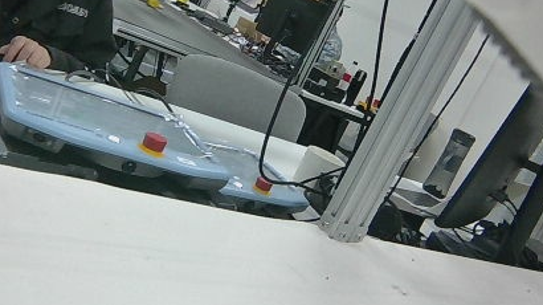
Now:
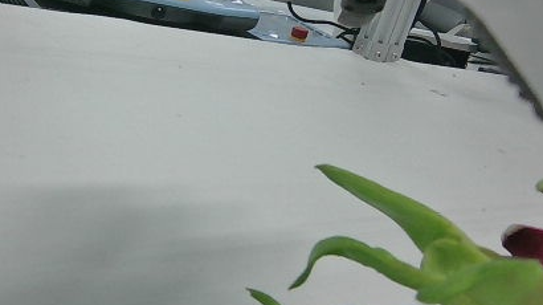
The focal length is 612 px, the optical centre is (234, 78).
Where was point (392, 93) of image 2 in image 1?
[355, 291]
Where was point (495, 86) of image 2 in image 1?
[452, 273]
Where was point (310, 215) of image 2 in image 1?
out of view
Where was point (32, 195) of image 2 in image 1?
out of view
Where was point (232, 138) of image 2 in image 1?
out of view
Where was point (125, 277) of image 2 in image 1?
out of view
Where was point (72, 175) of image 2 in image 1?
out of view
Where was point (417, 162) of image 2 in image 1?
out of view
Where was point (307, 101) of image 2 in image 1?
out of view
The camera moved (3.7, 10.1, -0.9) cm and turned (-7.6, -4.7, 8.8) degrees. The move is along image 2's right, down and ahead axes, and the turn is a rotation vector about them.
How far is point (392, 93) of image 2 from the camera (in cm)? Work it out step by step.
Match in image 1: (355, 291)
Lens distortion: small
Corrected for the turn = (355, 291) rotated by (7.6, 4.7, -8.8) degrees = (428, 183)
Parallax in y = 183 − 93 = 90 px
Pixels from centre = 183 − 78 = 105 px
Depth = (focal length × move down − pixels from centre × move ahead) ÷ parallax = (612 × 10.1 − 105 × (-0.9)) ÷ 90 = (6181.2 − (-94.5)) ÷ 90 = 6275.7 ÷ 90 = 69.7 cm
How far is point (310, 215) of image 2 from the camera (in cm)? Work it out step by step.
Match in image 1: out of view, so can't triangulate
Depth by eye ≈ 36.4 cm
